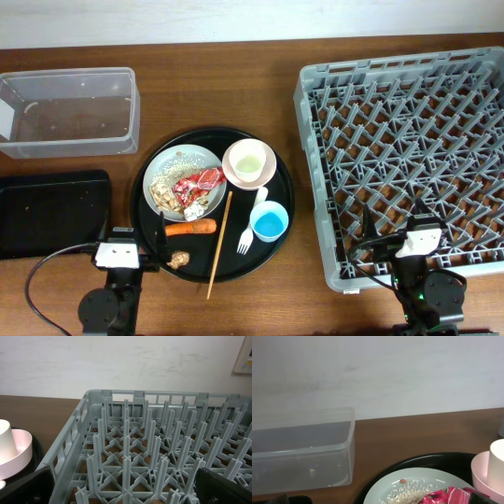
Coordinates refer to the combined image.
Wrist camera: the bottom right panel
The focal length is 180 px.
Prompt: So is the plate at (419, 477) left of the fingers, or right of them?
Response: right

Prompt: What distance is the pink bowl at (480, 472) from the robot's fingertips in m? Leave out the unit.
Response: 0.274

